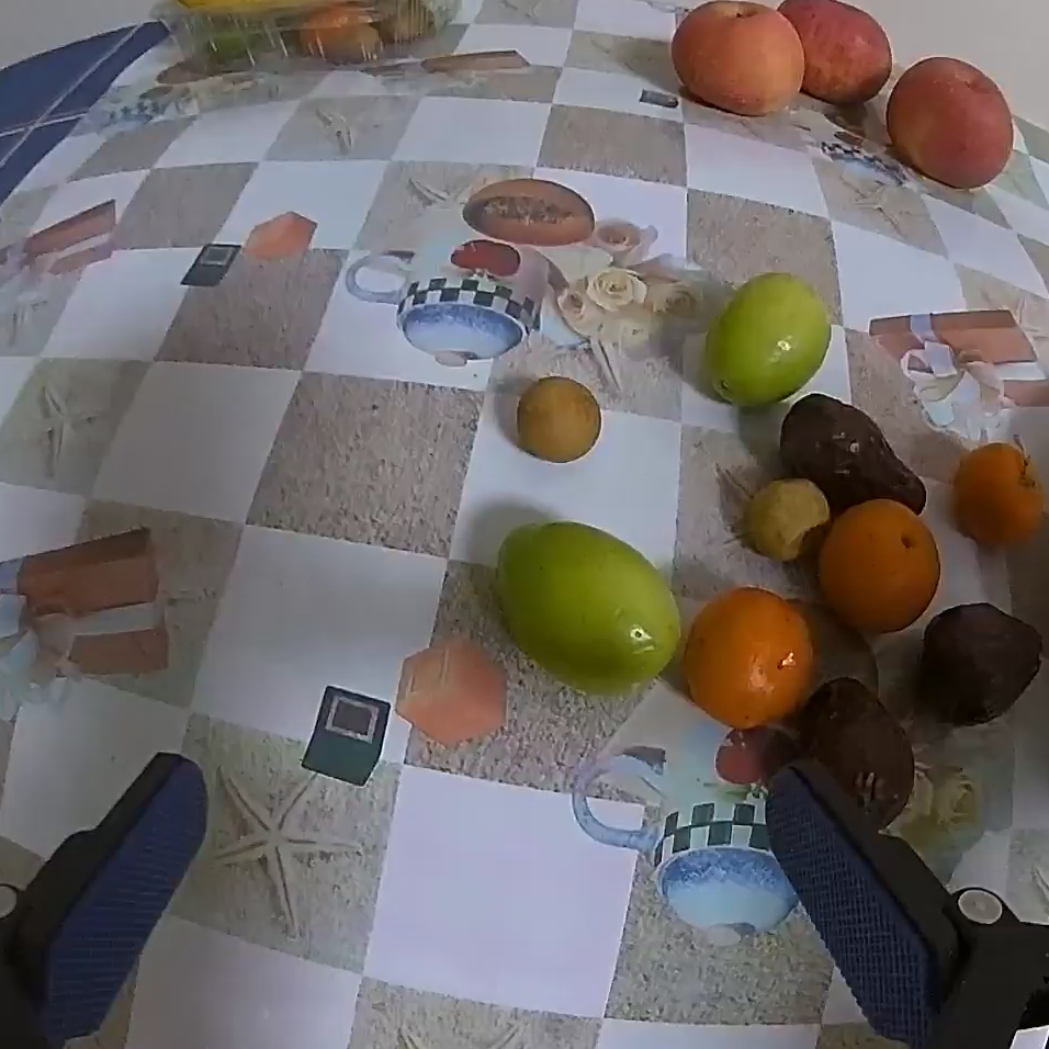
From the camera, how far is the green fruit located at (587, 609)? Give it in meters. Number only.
0.159
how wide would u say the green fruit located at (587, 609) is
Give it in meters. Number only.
0.051
